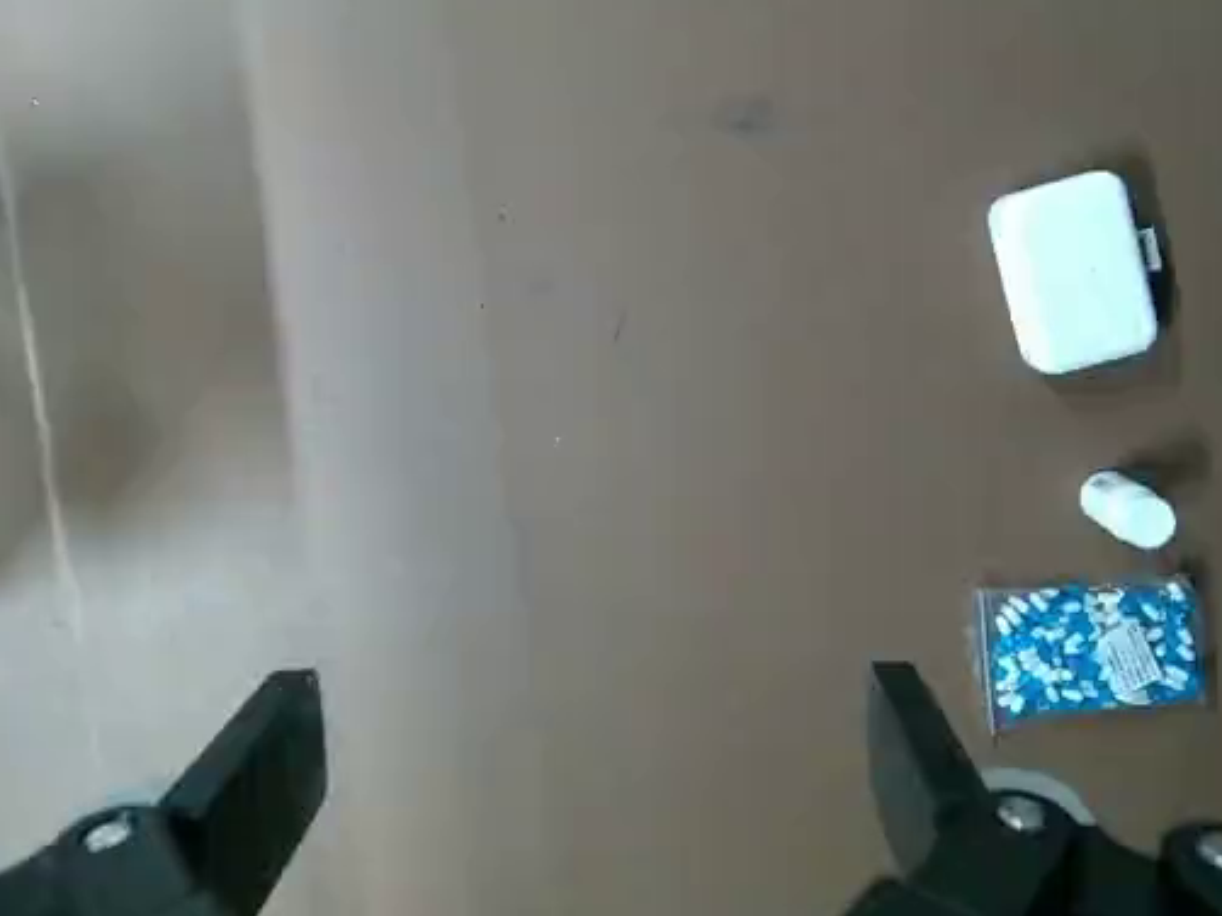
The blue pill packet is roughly 7.8 cm across.
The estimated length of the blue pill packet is 13.9 cm.
